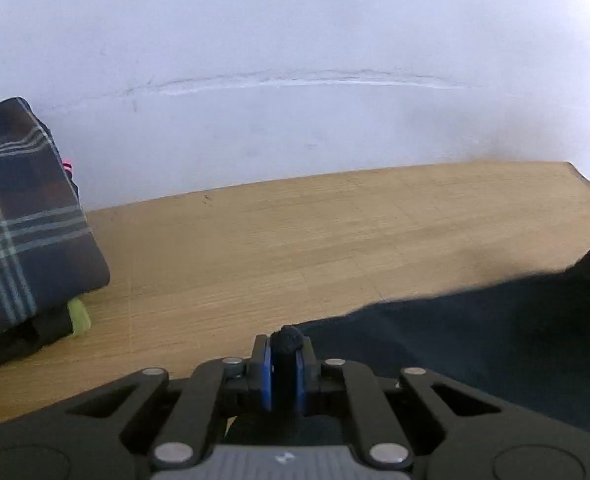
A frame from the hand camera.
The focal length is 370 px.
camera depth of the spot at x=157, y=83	447 mm.
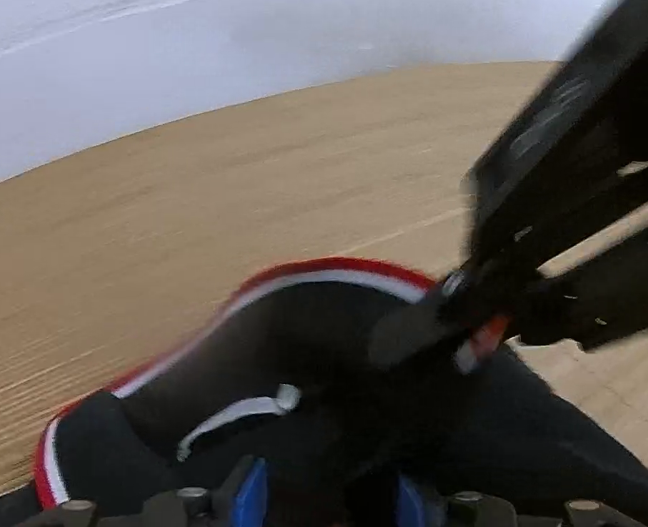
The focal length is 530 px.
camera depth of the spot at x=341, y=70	790 mm.
